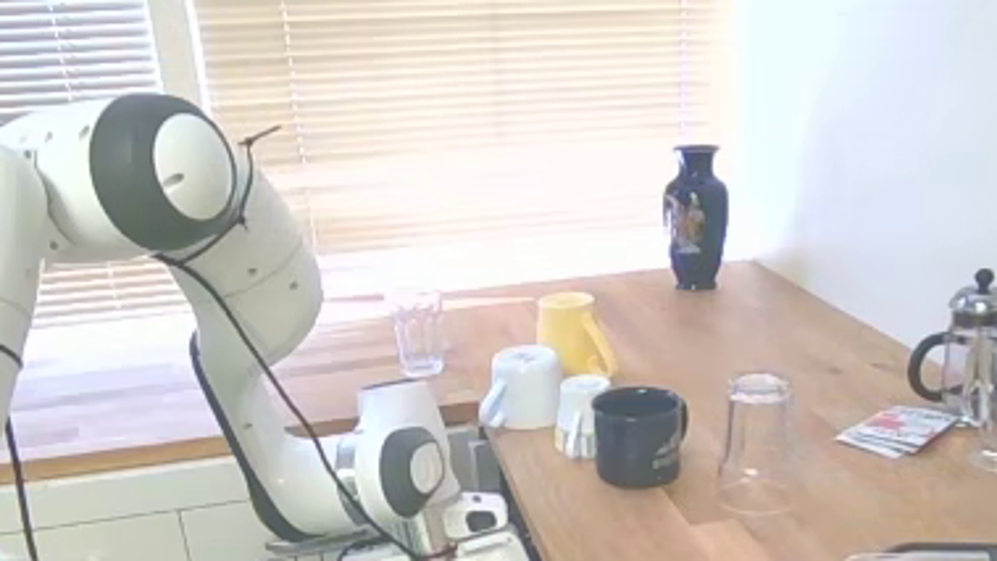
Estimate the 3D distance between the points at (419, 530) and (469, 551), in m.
0.067
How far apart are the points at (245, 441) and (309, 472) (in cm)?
6.9
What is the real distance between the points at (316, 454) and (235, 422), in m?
0.090
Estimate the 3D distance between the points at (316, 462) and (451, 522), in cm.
16.5
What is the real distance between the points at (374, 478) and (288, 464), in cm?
8.8
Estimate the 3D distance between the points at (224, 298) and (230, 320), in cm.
2.3
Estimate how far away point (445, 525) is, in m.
1.074
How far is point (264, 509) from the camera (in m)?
0.984
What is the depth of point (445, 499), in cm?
107.7
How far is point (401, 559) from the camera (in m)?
1.101
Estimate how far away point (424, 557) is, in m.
1.089
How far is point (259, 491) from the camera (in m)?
0.979
